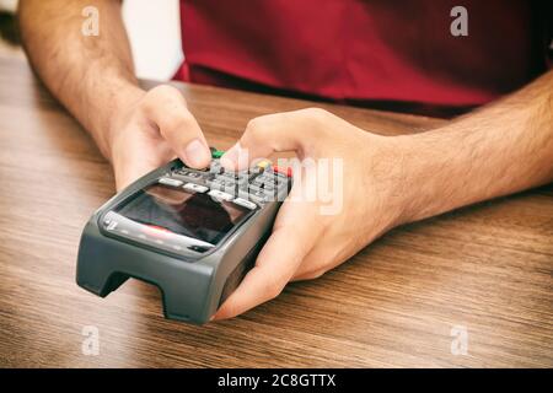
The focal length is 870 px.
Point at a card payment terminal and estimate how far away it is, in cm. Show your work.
Position in the image: (182, 235)
Opposite edges: (76, 274), (290, 186)
Size in pixels = sqrt((290 - 76)^2 + (274 - 186)^2) = 231 px
Actual size ≈ 11.5 cm
Distance = focal length * actual size / size in pixels = 870 * 11.5 / 231 = 43.3 cm
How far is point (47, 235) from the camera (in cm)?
51.2
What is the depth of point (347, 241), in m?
0.494
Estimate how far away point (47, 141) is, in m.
0.643
